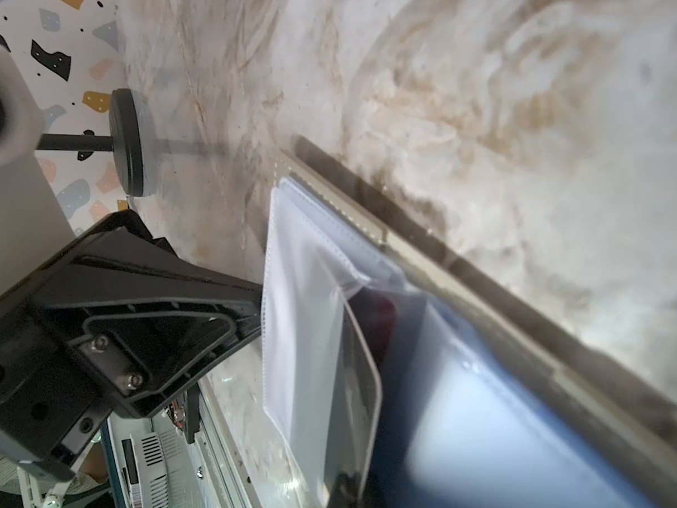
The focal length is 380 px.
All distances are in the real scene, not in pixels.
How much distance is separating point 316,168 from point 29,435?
13.5 cm

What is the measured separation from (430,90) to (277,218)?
0.230 ft

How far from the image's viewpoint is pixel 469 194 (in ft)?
0.23

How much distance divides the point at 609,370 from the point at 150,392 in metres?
0.16

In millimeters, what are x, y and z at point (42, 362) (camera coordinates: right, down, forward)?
(-105, 37, 137)

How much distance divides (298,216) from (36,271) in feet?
0.39

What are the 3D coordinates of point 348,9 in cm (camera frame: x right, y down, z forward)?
(0.3, -5.7, 9.8)

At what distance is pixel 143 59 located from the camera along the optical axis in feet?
1.13

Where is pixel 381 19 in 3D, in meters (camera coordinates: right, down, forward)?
(0.010, -0.049, 0.088)

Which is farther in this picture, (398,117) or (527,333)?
(398,117)

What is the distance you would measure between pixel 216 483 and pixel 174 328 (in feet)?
0.64

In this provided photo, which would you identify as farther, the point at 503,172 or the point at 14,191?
the point at 14,191

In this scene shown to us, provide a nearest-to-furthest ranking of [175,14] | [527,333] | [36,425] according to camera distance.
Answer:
[527,333]
[36,425]
[175,14]

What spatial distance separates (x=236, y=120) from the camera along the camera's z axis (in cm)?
17.3

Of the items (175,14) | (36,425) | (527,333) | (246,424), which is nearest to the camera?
(527,333)

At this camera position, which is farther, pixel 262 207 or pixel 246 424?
pixel 246 424

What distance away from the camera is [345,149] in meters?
0.10

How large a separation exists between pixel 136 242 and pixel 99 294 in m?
0.03

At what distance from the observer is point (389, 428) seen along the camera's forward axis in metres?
0.09

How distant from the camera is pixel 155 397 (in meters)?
0.16

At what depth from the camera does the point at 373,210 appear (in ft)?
0.32

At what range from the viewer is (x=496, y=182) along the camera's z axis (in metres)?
0.07

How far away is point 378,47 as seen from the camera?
89 mm
